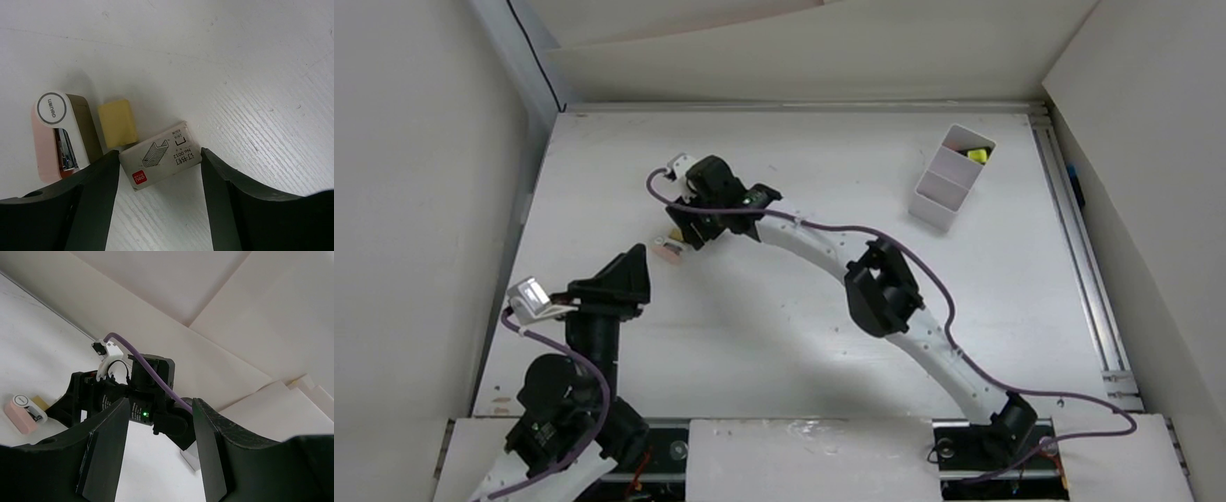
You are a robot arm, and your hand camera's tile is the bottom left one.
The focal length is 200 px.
> Is the breadth of the pink stapler seen at x=23, y=410 smaller than 3 cm? Yes or no?
no
